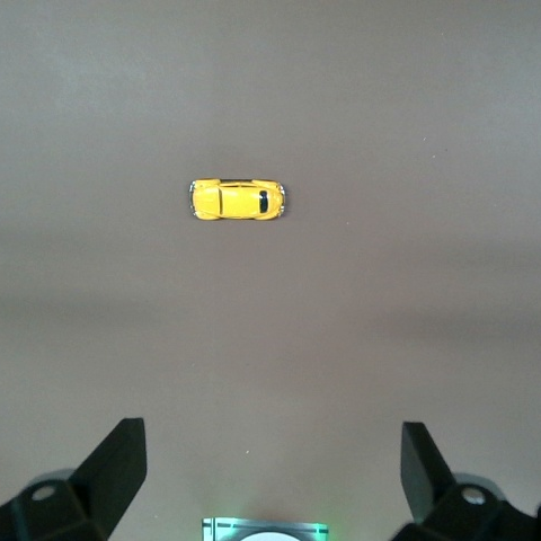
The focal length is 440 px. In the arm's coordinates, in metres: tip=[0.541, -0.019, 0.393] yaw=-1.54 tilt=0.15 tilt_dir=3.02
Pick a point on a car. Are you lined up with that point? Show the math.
Car: at (216, 197)
Going straight down, the gripper lands at: (301, 238)
Offset right in the image ≈ -0.095 m
Offset up in the image ≈ 0.054 m
Image right, in the arm's axes = (cos(yaw), sin(yaw)) = (cos(-1.54), sin(-1.54)) = (0.031, -1.000)
Image up, in the arm's axes = (-sin(yaw), cos(yaw)) = (1.000, 0.031)
Move = offset right × image right + offset up × image up = -0.095 × (0.031, -1.000) + 0.054 × (1.000, 0.031) = (0.051, 0.097) m
New position = tip + move = (0.541, -0.019) + (0.051, 0.097) = (0.592, 0.078) m
Length of the move = √(0.051² + 0.097²) = 0.110 m
Lined up (within 0.02 m)? 0.110 ≥ 0.02, so no
